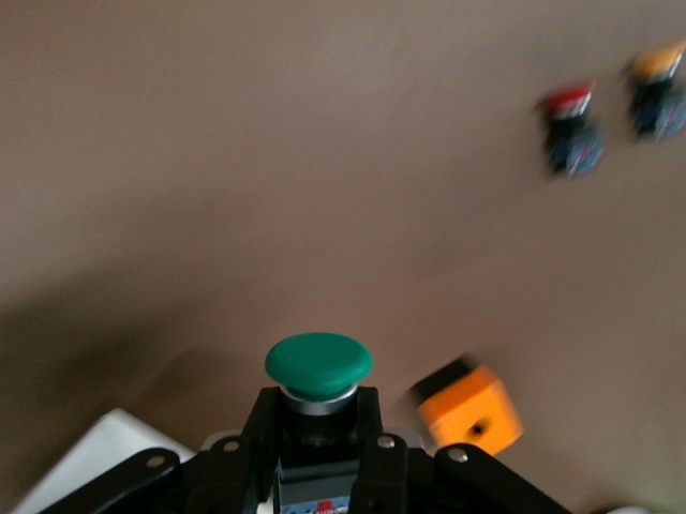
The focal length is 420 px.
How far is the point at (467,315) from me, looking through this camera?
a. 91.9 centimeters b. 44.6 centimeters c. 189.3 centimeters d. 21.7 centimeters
b.
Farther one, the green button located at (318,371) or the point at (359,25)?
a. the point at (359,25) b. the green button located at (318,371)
a.
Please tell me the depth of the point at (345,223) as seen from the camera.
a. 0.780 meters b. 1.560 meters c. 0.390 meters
c.
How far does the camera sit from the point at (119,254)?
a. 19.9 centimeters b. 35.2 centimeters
b.
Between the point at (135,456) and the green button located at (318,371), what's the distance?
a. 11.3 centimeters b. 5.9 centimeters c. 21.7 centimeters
b.
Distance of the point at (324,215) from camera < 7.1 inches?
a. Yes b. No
b.
